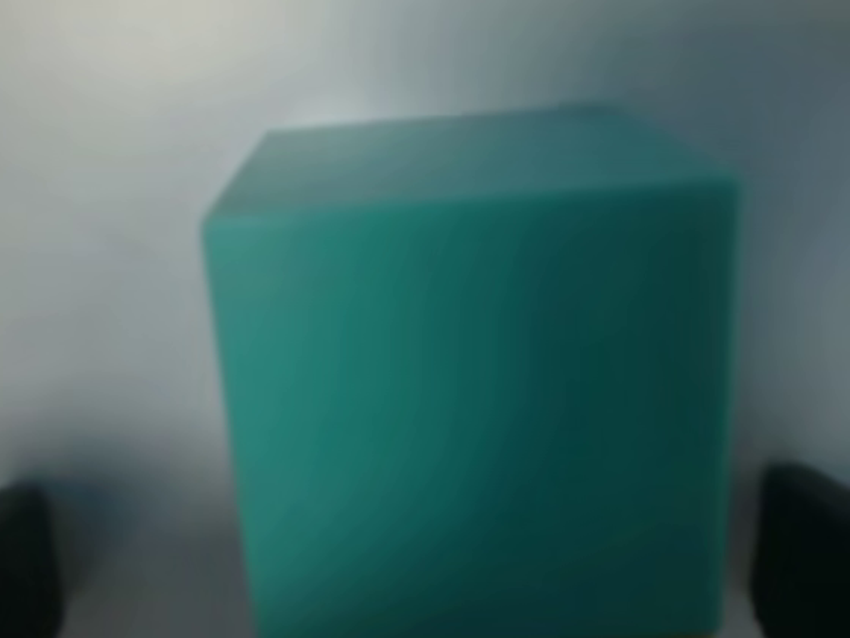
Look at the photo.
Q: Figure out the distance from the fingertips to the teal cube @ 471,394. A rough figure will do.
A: 5 cm.
